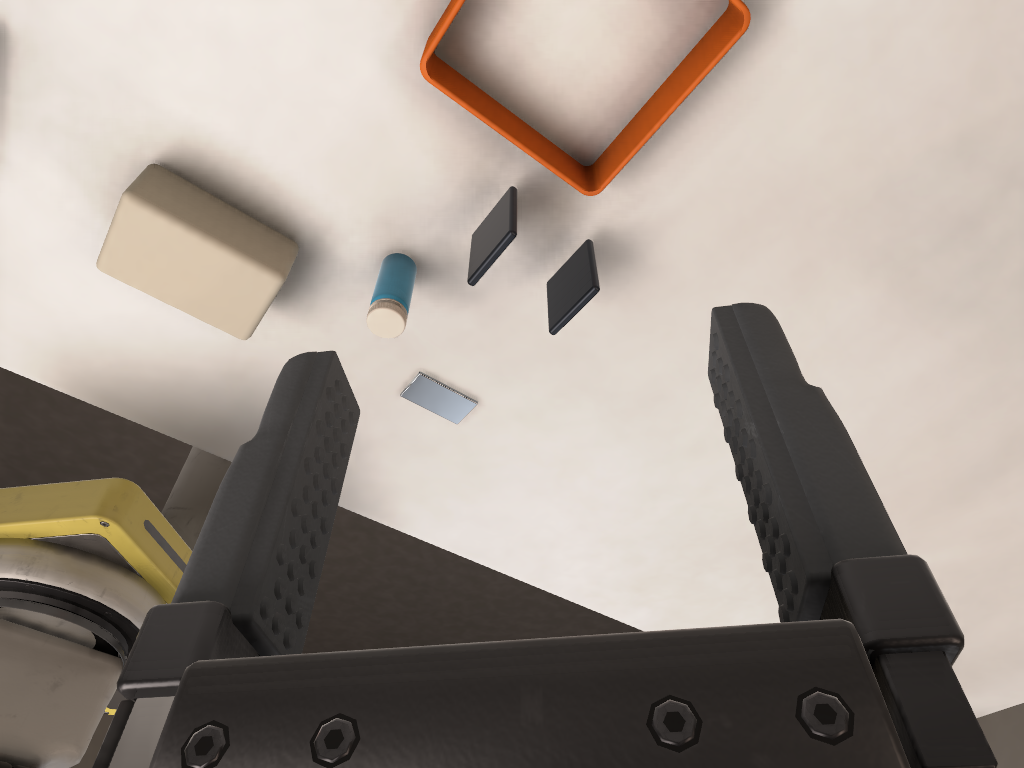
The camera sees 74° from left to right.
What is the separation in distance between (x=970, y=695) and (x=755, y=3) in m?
0.877

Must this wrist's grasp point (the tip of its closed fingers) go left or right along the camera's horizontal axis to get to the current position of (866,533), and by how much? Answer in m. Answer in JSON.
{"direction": "right", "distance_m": 0.041}

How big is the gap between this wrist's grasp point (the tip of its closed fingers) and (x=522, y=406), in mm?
373

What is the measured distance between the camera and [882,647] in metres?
0.072

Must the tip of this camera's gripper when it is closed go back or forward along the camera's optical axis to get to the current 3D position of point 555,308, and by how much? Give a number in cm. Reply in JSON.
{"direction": "forward", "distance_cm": 25.6}

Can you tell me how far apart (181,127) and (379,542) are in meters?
1.930

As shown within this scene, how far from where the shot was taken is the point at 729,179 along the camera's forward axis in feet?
1.250

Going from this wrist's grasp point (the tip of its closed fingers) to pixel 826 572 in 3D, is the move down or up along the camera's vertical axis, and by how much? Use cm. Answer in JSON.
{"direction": "down", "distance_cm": 2.7}

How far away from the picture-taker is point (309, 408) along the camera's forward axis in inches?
4.58

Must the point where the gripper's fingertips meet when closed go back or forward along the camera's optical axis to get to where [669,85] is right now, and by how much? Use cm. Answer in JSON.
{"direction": "forward", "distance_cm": 20.8}

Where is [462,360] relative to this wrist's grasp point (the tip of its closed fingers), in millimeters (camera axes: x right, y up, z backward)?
(-37, 12, -343)

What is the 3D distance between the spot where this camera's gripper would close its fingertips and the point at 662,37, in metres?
0.269

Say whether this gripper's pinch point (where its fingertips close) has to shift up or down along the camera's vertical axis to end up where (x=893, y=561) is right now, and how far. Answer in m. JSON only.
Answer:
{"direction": "down", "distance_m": 0.025}

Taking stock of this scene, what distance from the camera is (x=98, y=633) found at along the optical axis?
40.6 centimetres

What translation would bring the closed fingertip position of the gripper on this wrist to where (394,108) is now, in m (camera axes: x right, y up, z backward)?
(-0.064, 0.140, -0.226)

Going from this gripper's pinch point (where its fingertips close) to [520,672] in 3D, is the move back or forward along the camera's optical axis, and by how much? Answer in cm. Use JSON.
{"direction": "back", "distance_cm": 6.4}

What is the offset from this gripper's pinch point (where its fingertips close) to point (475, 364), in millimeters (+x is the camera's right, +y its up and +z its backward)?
(-28, 9, -345)

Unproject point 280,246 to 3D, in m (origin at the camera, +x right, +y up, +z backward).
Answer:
(-0.134, 0.080, -0.396)

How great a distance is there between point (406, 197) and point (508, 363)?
0.138 metres

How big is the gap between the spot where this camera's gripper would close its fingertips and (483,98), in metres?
0.255
